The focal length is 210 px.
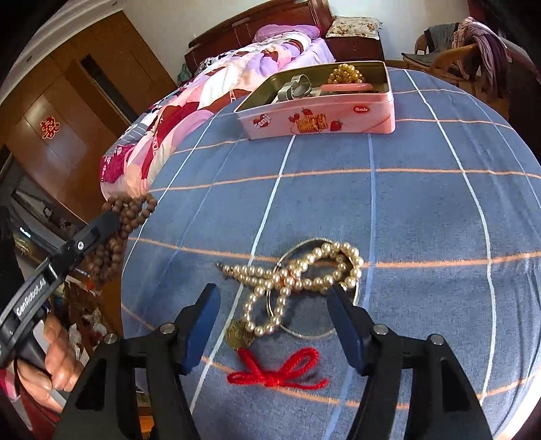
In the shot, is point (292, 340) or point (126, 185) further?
point (126, 185)

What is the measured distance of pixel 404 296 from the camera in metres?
0.103

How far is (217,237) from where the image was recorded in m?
0.191

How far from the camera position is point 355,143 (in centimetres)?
18.8

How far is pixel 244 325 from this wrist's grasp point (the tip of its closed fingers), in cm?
3.4

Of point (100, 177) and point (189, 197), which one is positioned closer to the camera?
point (189, 197)

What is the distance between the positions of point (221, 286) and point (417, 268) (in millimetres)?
144

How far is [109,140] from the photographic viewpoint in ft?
6.550

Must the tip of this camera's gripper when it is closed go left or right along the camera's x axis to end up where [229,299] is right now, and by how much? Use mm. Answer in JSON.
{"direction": "left", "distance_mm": 34}

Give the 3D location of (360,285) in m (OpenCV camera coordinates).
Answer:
(0.055, 0.033, 0.120)

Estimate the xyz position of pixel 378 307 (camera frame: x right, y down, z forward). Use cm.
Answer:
(6.3, 4.4, 10.7)

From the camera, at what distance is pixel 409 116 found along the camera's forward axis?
17.8 cm

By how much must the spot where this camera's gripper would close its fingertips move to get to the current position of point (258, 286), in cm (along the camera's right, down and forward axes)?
(-1.1, 0.0, 1.0)

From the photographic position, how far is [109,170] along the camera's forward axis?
1148 mm

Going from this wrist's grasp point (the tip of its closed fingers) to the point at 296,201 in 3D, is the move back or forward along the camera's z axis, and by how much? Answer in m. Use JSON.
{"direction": "forward", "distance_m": 0.048}

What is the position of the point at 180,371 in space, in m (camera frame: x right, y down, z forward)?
(-0.035, 0.052, 0.060)

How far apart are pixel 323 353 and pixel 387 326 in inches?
1.61

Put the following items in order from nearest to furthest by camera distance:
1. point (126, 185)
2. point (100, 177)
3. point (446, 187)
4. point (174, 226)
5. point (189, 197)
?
point (446, 187) → point (174, 226) → point (189, 197) → point (126, 185) → point (100, 177)

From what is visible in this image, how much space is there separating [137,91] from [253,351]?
3.546 meters

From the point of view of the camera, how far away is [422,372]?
0.049 meters

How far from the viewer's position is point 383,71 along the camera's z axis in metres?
0.203

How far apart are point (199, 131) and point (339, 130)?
0.872ft

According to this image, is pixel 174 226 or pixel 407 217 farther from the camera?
pixel 174 226

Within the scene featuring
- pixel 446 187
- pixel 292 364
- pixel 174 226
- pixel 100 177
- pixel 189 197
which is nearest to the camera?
pixel 292 364

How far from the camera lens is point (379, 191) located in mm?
149

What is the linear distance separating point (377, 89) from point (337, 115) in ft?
0.426
